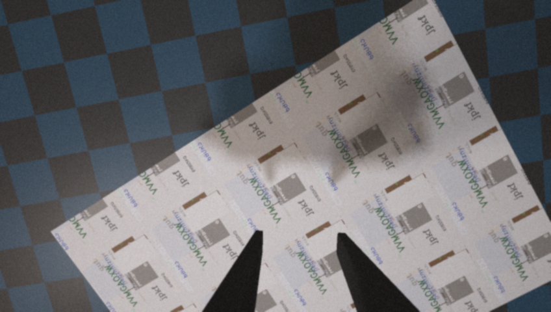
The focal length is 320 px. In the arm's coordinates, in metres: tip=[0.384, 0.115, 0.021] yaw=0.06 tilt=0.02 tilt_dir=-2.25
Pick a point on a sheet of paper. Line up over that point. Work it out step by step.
Sheet of paper: pixel (323, 171)
Where the gripper would land: (296, 201)
Gap right in the picture ≈ 0.017 m
Gap up in the picture ≈ 0.021 m
Picture right, in the arm's axes = (cos(yaw), sin(yaw)) = (cos(0.06), sin(0.06)) = (0.998, 0.060)
Picture up, in the arm's axes = (-sin(yaw), cos(yaw)) = (-0.060, 0.998)
Move = gap right × picture right + gap up × picture up = 0.017 × (0.998, 0.060) + 0.021 × (-0.060, 0.998) = (0.016, 0.022) m
Goal = tip + move = (0.384, 0.115) + (0.016, 0.022) = (0.400, 0.137) m
Length of the move = √(0.016² + 0.022²) = 0.027 m
Lined up to begin with (within 0.02 m)? 0.027 ≥ 0.02, so no
